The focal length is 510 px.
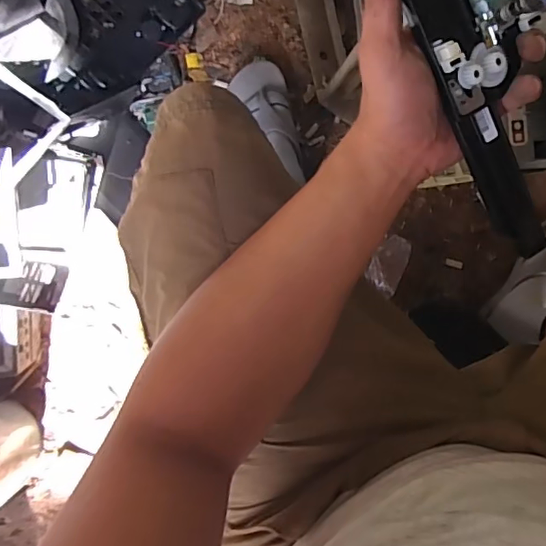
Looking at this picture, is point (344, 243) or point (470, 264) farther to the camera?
point (470, 264)

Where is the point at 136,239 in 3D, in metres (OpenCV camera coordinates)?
(-0.086, -0.025, 0.370)

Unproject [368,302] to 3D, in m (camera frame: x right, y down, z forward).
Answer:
(0.080, 0.022, 0.404)

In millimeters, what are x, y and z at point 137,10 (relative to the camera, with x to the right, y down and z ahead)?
(-185, -380, 748)

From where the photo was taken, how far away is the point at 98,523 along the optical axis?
26.5 centimetres

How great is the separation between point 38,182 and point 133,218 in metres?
0.432

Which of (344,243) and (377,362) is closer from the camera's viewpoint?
(344,243)

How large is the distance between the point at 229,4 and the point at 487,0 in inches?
25.49

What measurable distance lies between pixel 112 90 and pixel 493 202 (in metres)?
0.638

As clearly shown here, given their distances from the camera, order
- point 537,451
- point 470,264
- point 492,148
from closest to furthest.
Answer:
1. point 492,148
2. point 537,451
3. point 470,264

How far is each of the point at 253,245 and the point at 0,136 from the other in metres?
0.510

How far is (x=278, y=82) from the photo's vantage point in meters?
0.801

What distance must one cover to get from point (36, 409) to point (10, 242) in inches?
12.77

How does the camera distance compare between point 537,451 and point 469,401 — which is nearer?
point 537,451

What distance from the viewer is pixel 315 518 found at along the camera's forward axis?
0.372m

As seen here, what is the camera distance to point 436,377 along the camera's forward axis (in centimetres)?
40.2

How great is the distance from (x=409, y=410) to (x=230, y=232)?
0.641 ft

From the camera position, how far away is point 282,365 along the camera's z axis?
1.021ft

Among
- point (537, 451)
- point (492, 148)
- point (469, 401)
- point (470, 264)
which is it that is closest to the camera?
point (492, 148)

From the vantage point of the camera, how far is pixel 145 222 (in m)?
0.359

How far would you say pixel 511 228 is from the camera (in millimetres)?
296

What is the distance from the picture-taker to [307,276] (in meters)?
0.302

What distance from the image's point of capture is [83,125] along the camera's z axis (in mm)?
781
